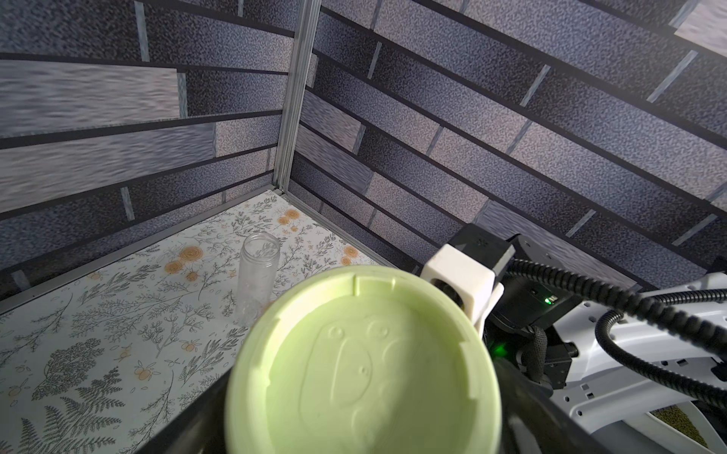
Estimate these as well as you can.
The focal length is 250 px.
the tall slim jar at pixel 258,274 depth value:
38.3 cm
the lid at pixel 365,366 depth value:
7.9 cm
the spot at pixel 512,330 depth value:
21.6 cm
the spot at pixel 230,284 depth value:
50.6 cm
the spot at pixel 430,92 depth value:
56.1 cm
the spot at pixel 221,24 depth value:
46.6 cm
